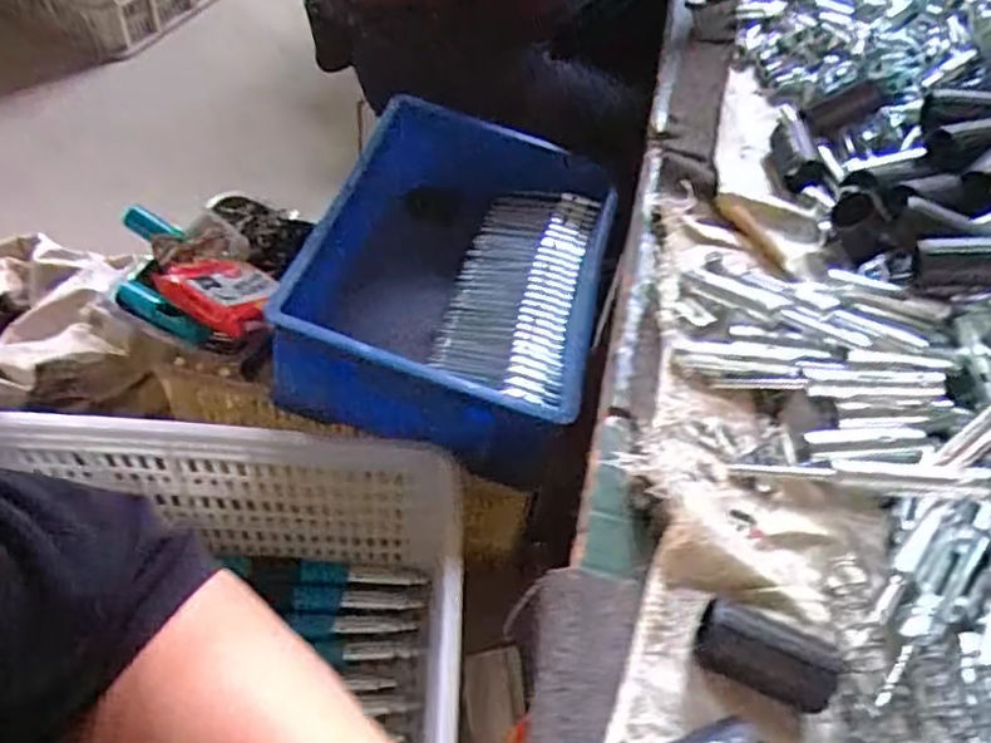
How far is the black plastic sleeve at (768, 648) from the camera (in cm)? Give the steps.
Edges: (700, 624), (837, 685)
True span ≈ 7.2 cm
Span in pixels = √((837 − 700)² + (685 − 624)²) = 150 px
Focal length ≈ 760 px
Depth = focal length × true span ÷ span in pixels = 760 × 7.2 ÷ 150 = 36.5 cm
